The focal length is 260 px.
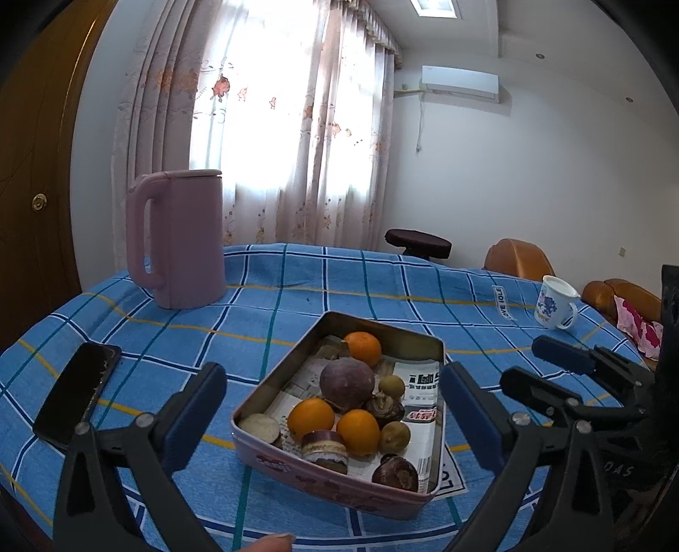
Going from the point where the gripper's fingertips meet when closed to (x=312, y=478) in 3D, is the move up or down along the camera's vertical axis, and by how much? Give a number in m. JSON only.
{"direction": "down", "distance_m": 0.087}

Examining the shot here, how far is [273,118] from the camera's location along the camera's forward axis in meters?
1.080

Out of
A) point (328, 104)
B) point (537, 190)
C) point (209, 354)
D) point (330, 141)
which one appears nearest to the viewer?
point (209, 354)

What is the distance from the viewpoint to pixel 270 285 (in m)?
0.467

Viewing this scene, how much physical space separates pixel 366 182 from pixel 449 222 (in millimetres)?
941

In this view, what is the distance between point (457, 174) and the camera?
2.170 m

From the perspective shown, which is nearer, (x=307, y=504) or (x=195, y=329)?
(x=307, y=504)

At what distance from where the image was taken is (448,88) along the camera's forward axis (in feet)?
5.796

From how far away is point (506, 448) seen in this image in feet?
0.180

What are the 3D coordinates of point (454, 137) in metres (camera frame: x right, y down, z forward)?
(1.222, -1.524, 2.044)

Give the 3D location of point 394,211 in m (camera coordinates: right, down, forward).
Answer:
(0.651, -0.828, 2.587)

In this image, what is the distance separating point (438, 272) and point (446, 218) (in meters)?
2.192

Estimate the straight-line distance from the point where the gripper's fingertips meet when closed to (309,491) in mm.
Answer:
109

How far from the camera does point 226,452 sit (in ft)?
0.541

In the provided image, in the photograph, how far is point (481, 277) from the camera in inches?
19.92

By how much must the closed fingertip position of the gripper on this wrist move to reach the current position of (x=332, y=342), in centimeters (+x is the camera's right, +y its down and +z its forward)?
(0.1, 3.1, 19.3)

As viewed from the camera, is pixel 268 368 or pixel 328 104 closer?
pixel 268 368

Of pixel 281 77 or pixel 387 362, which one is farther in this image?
pixel 281 77

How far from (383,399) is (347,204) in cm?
210.3

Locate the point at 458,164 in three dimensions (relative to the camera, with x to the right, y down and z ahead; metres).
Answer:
(1.256, -1.250, 2.126)

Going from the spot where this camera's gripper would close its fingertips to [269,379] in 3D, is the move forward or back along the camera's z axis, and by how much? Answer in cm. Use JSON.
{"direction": "forward", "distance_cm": 7.2}

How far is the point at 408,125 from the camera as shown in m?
2.219

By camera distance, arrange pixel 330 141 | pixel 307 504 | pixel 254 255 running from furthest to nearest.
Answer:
pixel 330 141 > pixel 254 255 > pixel 307 504

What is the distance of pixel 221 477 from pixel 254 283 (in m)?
0.364

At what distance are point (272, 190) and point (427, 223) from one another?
1.747 m

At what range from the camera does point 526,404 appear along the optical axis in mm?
102

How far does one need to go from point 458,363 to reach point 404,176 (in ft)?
8.910
